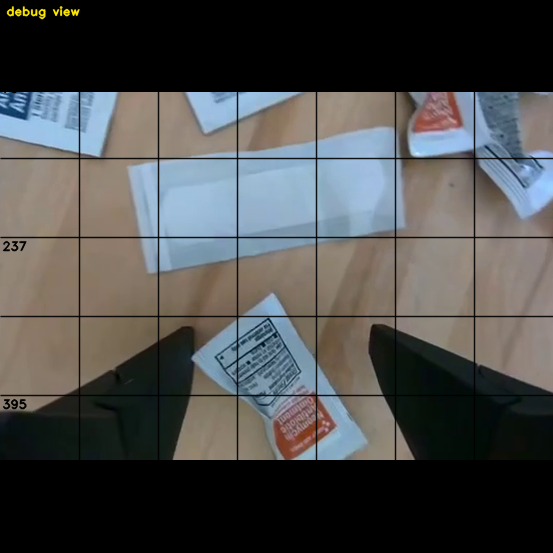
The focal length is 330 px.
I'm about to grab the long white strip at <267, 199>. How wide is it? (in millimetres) 32 mm.
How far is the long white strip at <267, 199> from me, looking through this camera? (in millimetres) 107 mm.
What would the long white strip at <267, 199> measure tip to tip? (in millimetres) 88 mm.
